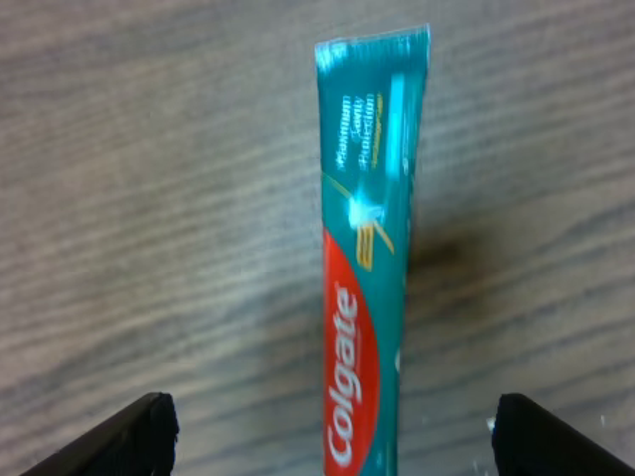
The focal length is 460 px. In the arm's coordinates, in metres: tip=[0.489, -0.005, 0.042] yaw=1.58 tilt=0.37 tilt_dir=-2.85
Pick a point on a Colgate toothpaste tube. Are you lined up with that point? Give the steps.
Colgate toothpaste tube: pixel (370, 68)
Where the gripper would land: (339, 373)
Offset right in the picture: about 0.007 m
Offset up in the picture: about 0.085 m
Picture right, in the arm's axes = (cos(yaw), sin(yaw)) = (cos(1.58), sin(1.58)) = (-0.009, 1.000)
Picture up, in the arm's axes = (-sin(yaw), cos(yaw)) = (-1.000, -0.009)
Move = offset right * picture right + offset up * picture up = 0.007 * (-0.009, 1.000) + 0.085 * (-1.000, -0.009) = (-0.085, 0.006) m
Target = tip + move = (0.489, -0.005) + (-0.085, 0.006) = (0.404, 0.001) m
Length of the move = sqrt((-0.085)^2 + 0.006^2) = 0.085 m
Lined up (within 0.02 m)? 0.085 >= 0.02, so no
